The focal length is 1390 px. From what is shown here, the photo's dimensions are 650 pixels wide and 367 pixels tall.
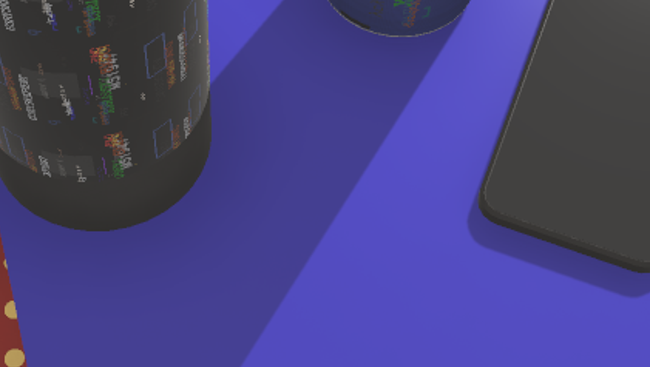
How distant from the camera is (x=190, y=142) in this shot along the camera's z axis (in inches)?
20.18

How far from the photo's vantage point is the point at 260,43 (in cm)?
57.5

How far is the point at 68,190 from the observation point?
0.502m

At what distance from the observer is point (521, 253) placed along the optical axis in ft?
1.756

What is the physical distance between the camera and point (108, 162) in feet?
1.592

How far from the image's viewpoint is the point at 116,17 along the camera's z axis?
0.414m

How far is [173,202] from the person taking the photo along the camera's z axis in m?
0.535

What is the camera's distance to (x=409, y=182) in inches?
21.55
